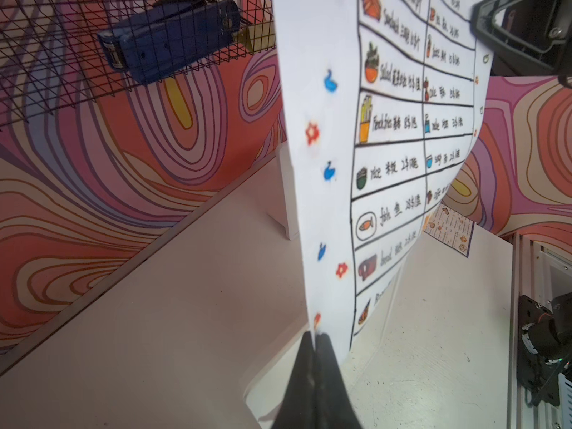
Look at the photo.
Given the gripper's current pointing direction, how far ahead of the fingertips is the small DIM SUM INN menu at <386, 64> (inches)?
2.1

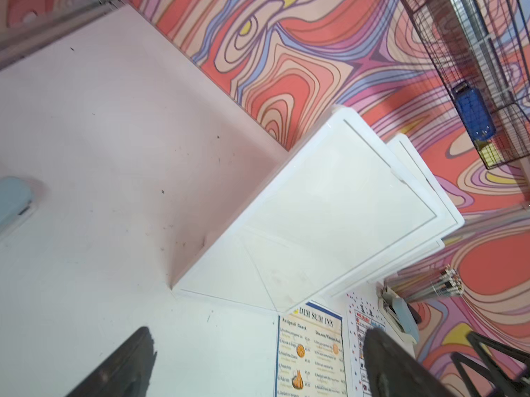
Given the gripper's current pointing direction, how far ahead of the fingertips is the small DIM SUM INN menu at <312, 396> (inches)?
6.7

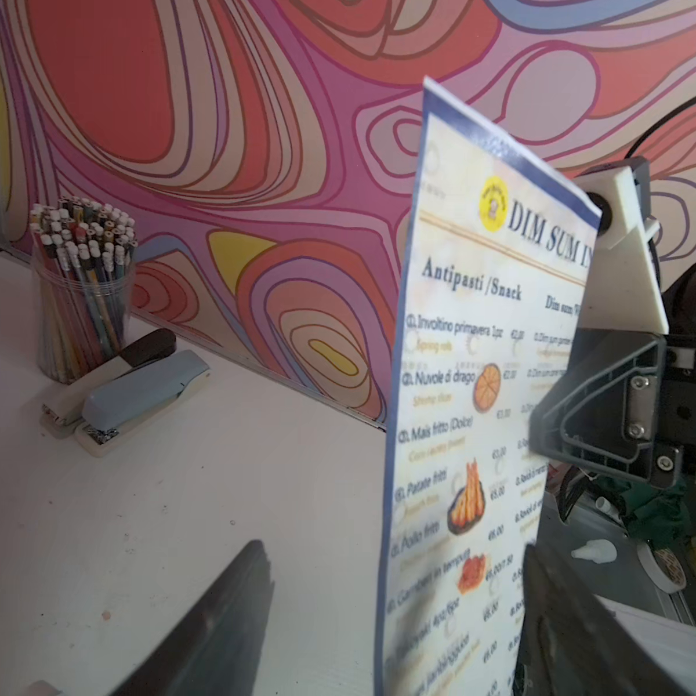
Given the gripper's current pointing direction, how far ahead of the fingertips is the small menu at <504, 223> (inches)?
2.3

